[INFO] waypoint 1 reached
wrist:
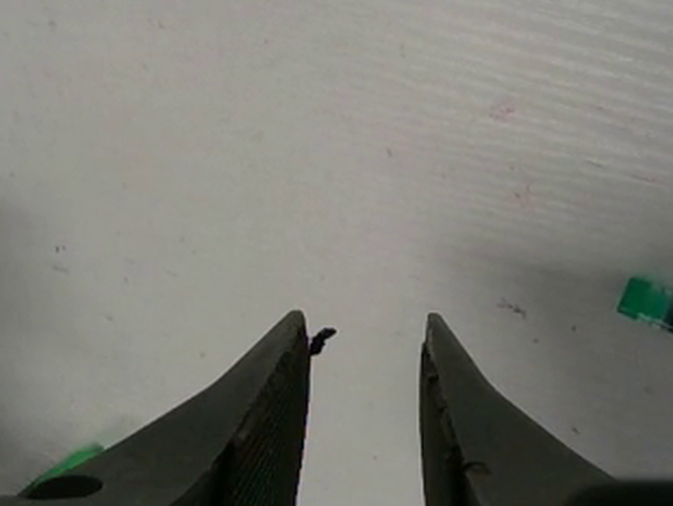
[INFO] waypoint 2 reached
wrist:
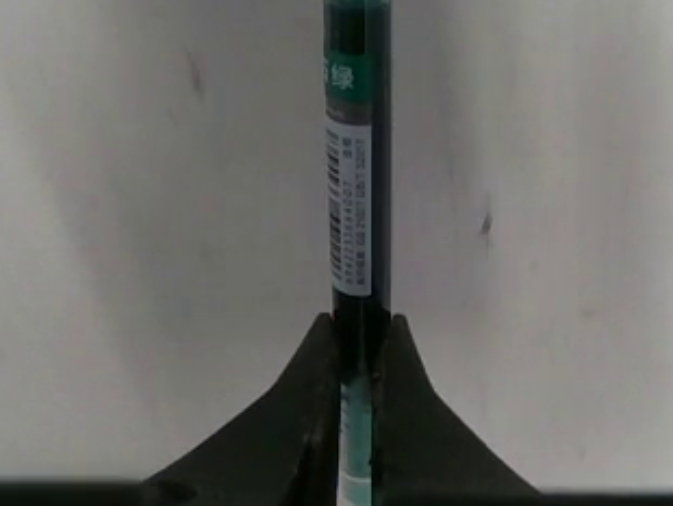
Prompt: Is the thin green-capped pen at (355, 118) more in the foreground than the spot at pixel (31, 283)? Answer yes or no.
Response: Yes.

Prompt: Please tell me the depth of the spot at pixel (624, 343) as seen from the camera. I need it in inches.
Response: The picture puts the spot at pixel (624, 343) at a depth of 7 inches.

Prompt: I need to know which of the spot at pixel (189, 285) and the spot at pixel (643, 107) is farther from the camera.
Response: In this photo, of the spot at pixel (189, 285) and the spot at pixel (643, 107), the more distant one is the spot at pixel (189, 285).

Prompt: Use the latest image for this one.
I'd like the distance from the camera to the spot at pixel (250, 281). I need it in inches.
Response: The range from the camera to the spot at pixel (250, 281) is 7 inches.

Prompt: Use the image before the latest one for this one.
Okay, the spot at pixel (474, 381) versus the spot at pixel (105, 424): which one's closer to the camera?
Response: In the comparison between the spot at pixel (474, 381) and the spot at pixel (105, 424), the closer to the camera is the spot at pixel (474, 381).

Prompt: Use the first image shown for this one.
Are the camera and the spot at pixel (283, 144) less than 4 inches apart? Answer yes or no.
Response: No.

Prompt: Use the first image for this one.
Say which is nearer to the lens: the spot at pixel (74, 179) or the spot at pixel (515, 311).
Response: From the camera's viewpoint, the closer of the spot at pixel (74, 179) and the spot at pixel (515, 311) is the spot at pixel (515, 311).

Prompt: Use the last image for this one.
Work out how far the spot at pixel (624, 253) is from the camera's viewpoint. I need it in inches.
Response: The picture puts the spot at pixel (624, 253) at a depth of 7 inches.

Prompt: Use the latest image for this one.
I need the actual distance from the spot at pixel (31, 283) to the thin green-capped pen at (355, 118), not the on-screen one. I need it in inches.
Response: As the crow flies, the spot at pixel (31, 283) to the thin green-capped pen at (355, 118) is 4 inches.

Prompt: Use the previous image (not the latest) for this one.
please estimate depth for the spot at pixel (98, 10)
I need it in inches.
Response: The camera is separated from the spot at pixel (98, 10) by 10 inches.

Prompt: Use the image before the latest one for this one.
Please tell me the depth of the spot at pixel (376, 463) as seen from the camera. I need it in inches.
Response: The distance from the camera to the spot at pixel (376, 463) comes out to 10 inches.

